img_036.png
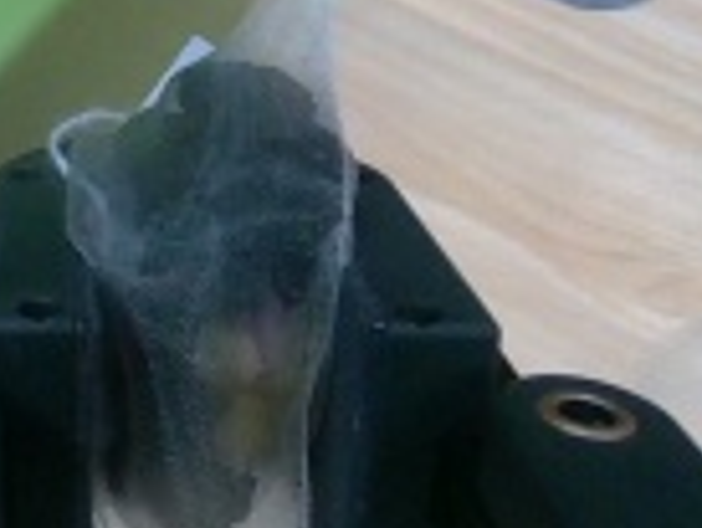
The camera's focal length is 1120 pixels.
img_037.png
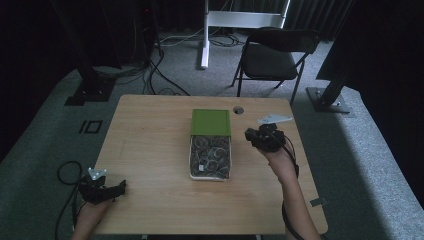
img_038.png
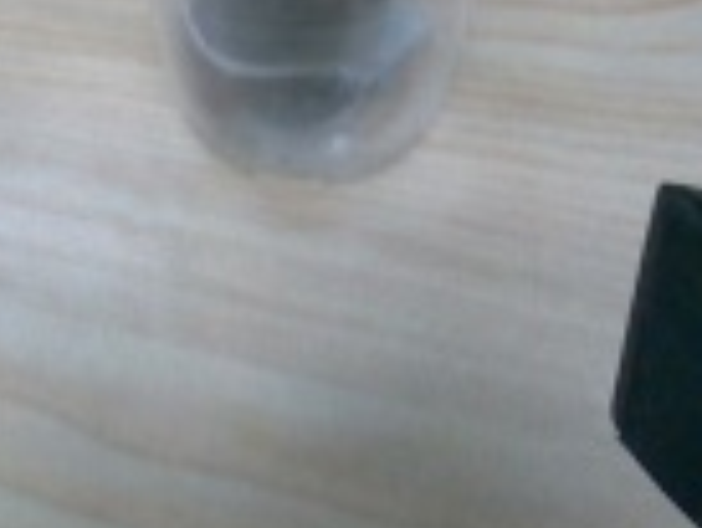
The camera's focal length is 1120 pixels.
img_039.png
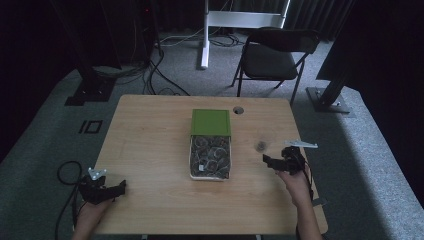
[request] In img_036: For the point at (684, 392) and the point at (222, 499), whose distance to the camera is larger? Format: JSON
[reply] {"estimate": "point at (684, 392)"}
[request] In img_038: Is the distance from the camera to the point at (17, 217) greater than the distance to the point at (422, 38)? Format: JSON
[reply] {"estimate": true}
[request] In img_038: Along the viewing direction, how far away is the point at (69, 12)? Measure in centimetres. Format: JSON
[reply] {"estimate_cm": 21.6}
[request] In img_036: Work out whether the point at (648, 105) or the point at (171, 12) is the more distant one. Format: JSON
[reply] {"estimate": "point at (648, 105)"}
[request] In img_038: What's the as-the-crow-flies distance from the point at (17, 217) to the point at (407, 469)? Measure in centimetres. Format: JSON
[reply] {"estimate_cm": 8.0}
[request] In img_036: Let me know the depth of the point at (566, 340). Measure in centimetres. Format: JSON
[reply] {"estimate_cm": 31.2}
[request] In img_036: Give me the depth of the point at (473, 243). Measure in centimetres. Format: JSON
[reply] {"estimate_cm": 32.1}
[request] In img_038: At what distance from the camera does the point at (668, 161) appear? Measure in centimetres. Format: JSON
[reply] {"estimate_cm": 20.3}
